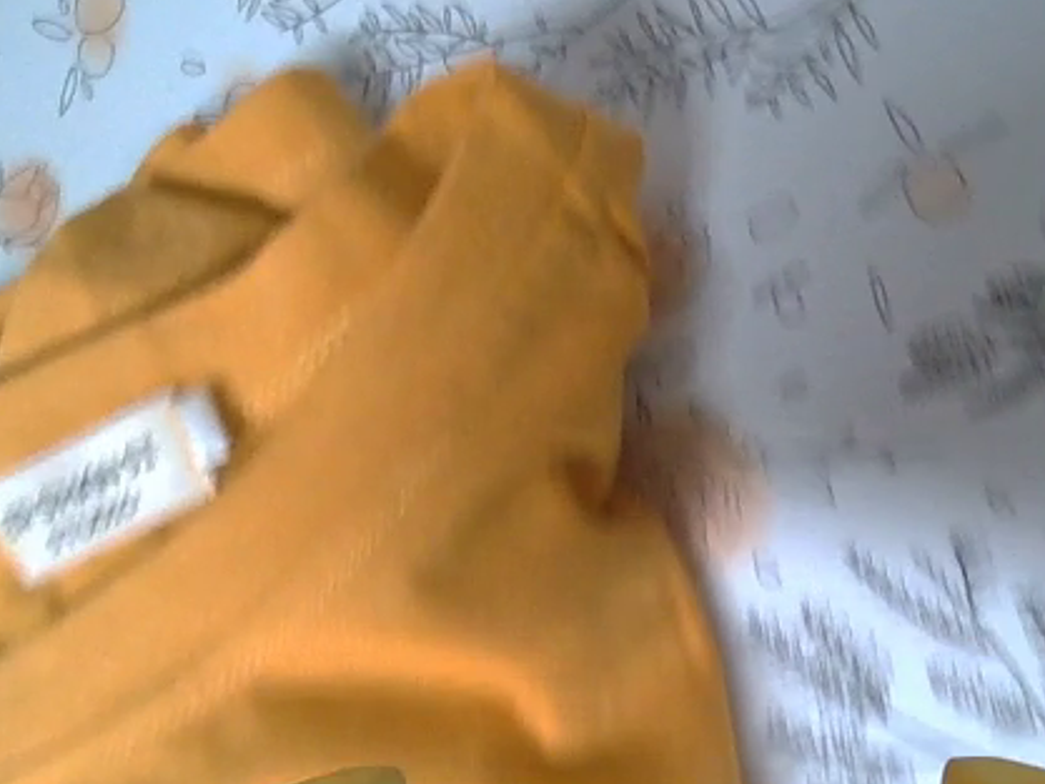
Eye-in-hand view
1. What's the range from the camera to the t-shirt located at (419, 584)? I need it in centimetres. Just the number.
14.1
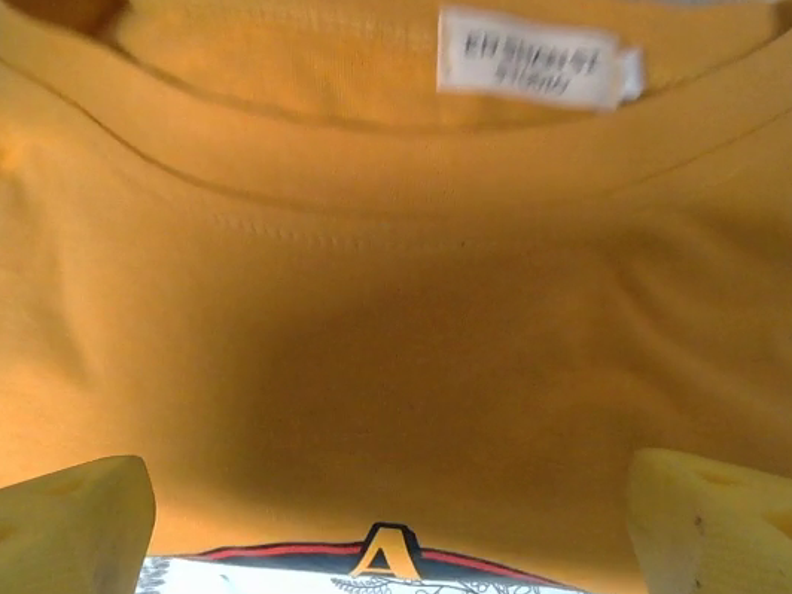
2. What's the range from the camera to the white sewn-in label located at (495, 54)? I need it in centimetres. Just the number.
11.7
